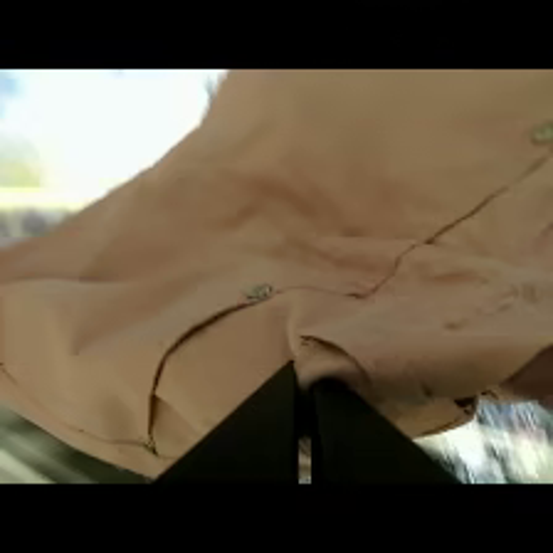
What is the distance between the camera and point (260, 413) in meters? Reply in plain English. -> 0.127 meters.
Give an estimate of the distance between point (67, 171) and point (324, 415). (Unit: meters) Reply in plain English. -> Approximately 0.576 meters.
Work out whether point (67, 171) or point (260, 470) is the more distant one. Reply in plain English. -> Point (67, 171) lies farther out.
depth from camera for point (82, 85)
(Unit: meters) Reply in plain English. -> That's 0.616 meters.
